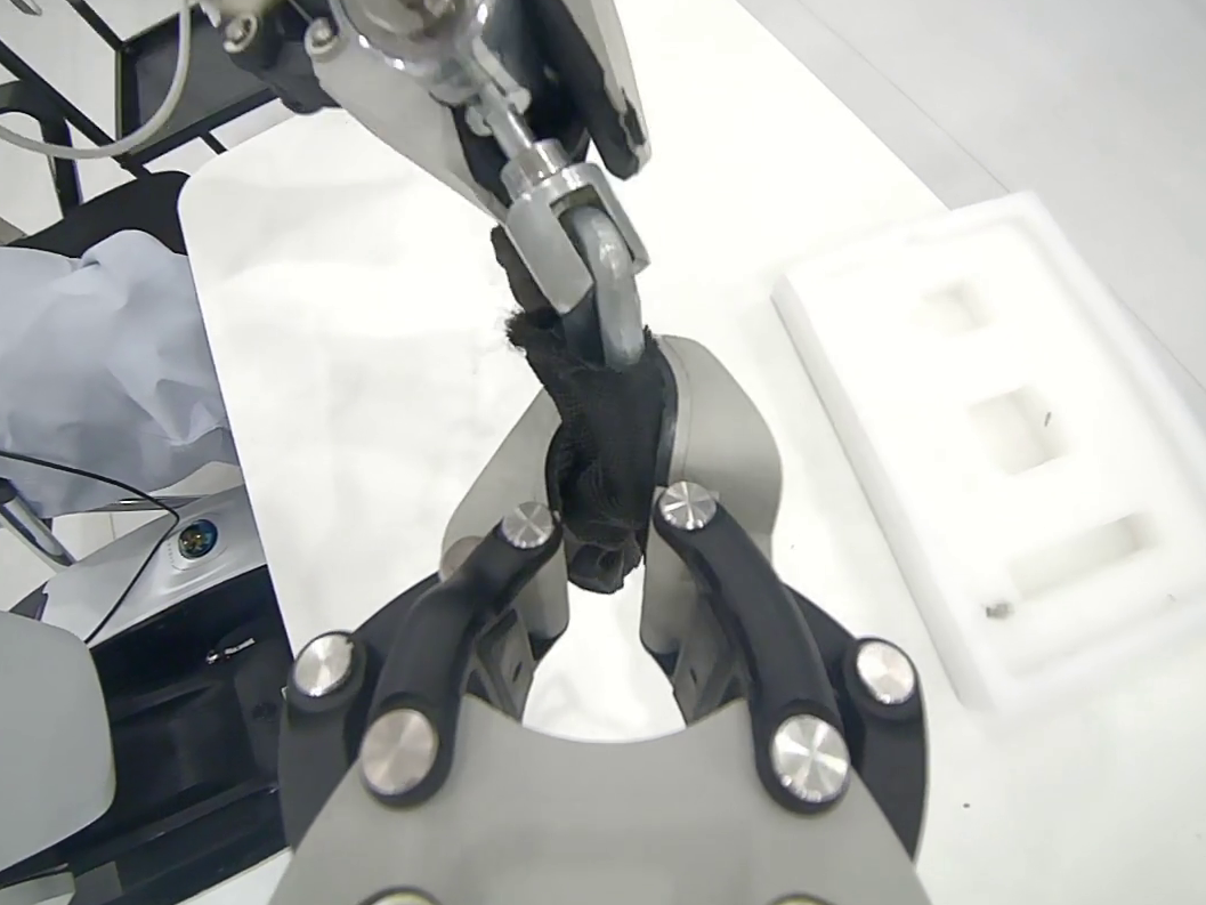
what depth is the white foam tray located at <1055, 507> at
approx. 0.327 m
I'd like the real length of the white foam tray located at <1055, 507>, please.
approx. 0.306 m
